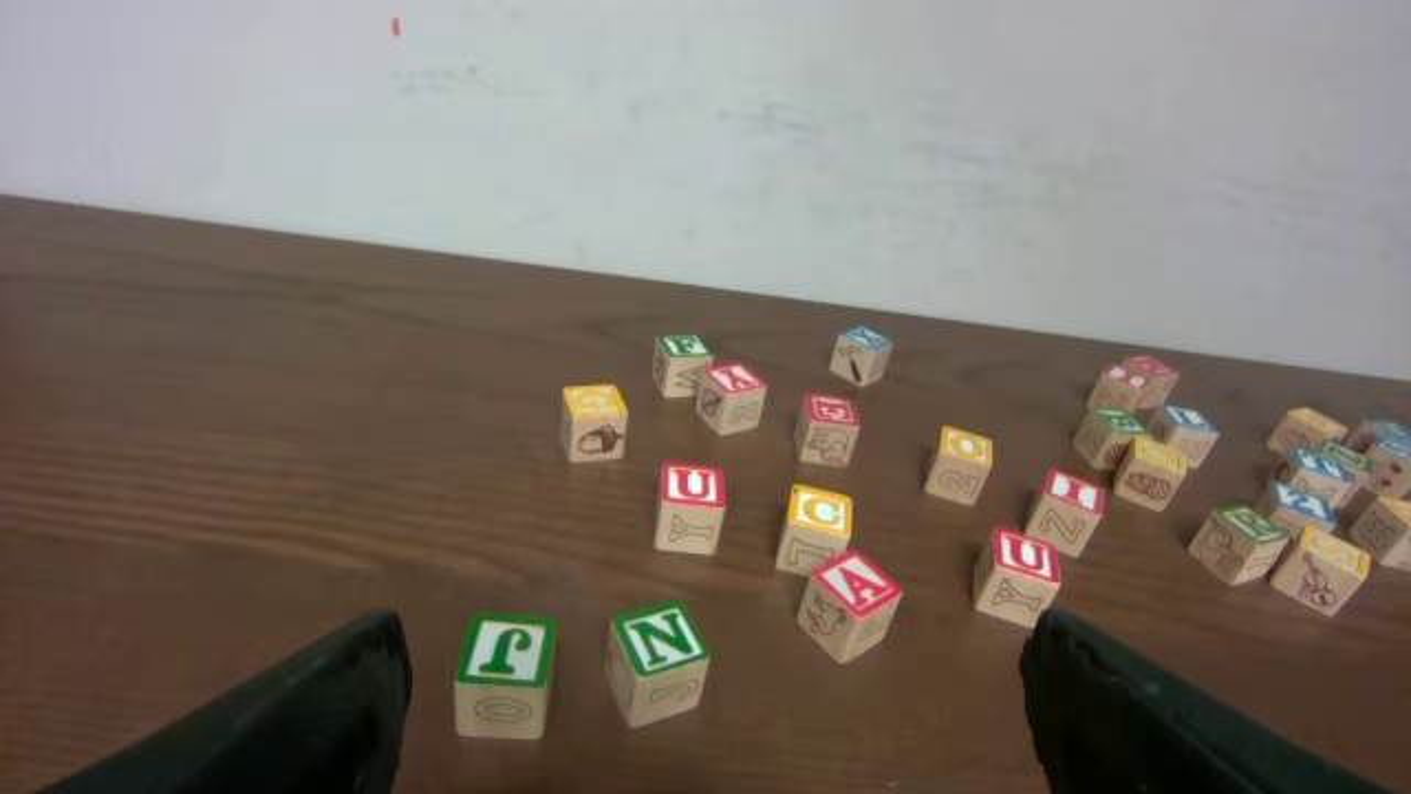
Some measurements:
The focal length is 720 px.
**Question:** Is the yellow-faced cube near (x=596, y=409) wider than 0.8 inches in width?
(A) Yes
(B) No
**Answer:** (A) Yes

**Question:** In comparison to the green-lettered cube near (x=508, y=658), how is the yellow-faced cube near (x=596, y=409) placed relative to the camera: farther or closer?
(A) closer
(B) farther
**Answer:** (B) farther

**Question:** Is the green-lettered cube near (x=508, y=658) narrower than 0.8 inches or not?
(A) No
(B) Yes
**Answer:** (A) No

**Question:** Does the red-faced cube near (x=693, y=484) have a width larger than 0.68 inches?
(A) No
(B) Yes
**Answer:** (B) Yes

